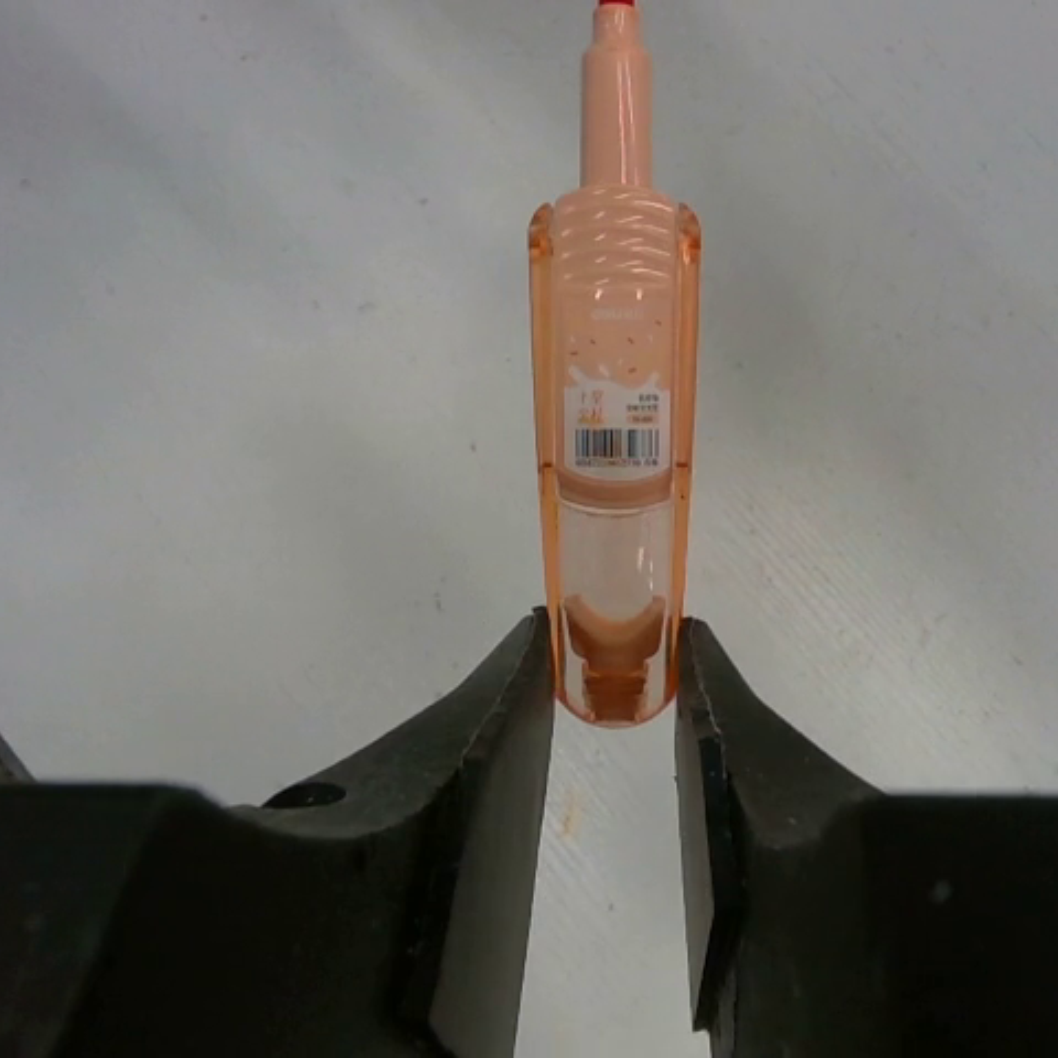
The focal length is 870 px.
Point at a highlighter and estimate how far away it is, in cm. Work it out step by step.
Position in the image: (616, 247)
Opposite edges: (534, 363), (695, 363)
Span in pixels = 695 - 534 = 161 px
Physical span ≈ 2.5 cm
Distance = focal length · physical span / span in pixels = 870 · 2.5 / 161 = 13.5 cm
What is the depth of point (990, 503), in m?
0.304
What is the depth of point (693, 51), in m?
0.320
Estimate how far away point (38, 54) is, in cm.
33.2
